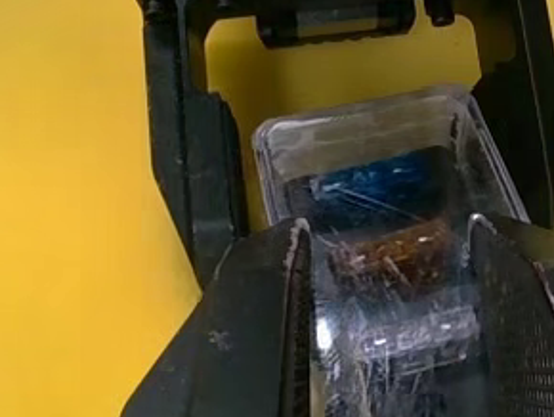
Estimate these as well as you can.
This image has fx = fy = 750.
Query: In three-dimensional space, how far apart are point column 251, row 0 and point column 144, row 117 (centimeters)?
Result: I'd say 3.6 centimeters.
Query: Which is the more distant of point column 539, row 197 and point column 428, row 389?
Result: It's point column 539, row 197.
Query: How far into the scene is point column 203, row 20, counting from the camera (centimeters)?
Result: It's roughly 15.4 centimeters from the lens.
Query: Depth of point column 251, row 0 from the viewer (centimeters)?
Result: It's roughly 15.5 centimeters from the lens.
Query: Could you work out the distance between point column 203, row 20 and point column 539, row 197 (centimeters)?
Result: That's roughly 7.5 centimeters.
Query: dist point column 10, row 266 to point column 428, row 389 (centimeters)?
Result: It's about 8.8 centimeters.
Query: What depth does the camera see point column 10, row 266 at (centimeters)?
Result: Looks like 15.2 centimeters.
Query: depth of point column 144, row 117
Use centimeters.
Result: Roughly 16.9 centimeters from the viewpoint.
